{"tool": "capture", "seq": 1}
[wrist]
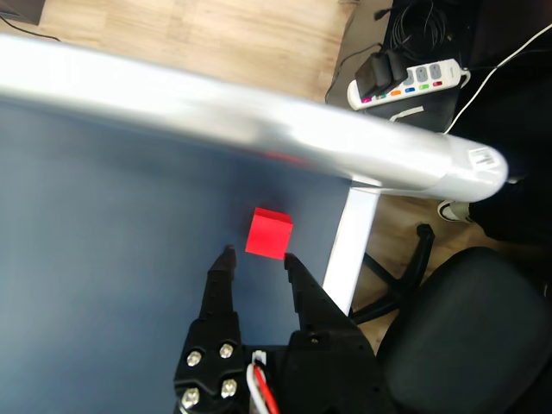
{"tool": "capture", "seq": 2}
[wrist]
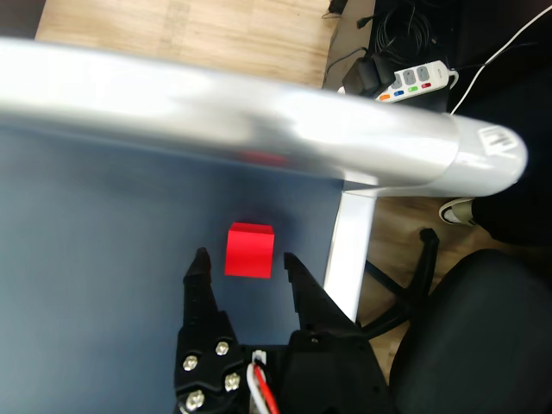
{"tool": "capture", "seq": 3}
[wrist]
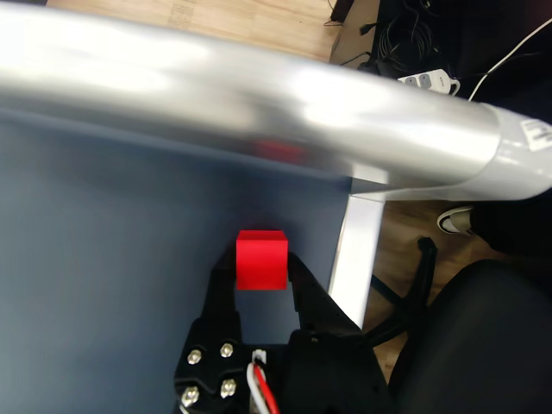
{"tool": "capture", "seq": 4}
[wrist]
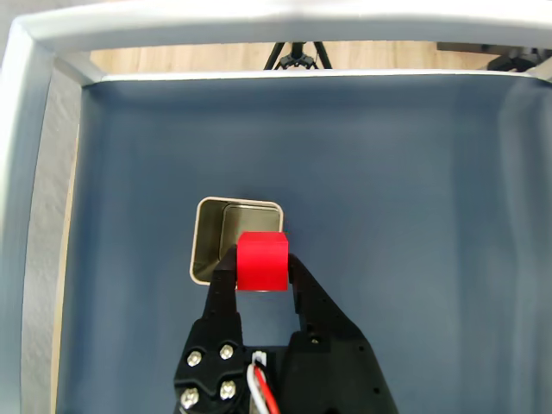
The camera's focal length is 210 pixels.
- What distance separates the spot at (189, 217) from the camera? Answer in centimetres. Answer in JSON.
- {"value_cm": 24.2}
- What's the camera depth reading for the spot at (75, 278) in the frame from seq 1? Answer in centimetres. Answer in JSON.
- {"value_cm": 16.2}
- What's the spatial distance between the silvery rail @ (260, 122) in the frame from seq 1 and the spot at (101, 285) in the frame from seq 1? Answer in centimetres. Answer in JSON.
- {"value_cm": 18.3}
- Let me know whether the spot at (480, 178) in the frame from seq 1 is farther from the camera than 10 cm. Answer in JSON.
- {"value": false}
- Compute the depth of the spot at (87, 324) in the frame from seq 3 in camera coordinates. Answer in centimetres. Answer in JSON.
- {"value_cm": 12.2}
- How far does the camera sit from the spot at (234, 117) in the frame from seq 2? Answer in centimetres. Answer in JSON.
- {"value_cm": 4.9}
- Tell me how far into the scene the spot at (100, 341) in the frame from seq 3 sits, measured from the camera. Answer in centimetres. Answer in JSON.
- {"value_cm": 12.3}
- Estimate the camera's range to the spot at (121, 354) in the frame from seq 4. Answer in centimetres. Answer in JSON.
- {"value_cm": 24.1}
